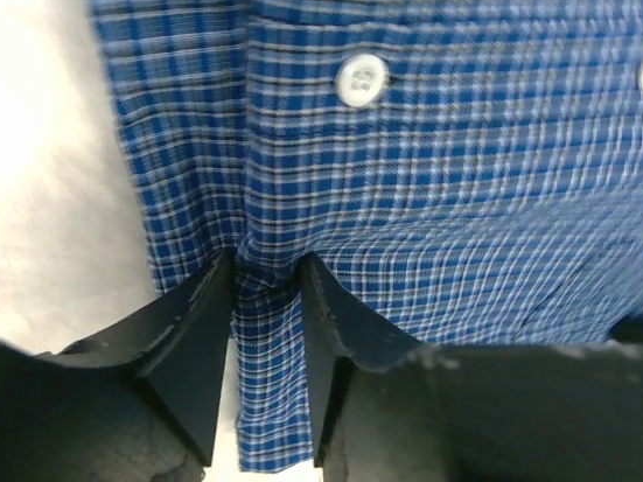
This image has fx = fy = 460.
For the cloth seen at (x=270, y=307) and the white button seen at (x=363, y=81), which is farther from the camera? The cloth.
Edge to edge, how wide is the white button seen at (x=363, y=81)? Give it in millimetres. About 16 mm.
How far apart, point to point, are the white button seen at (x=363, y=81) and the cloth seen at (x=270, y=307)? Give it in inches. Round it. About 3 in.
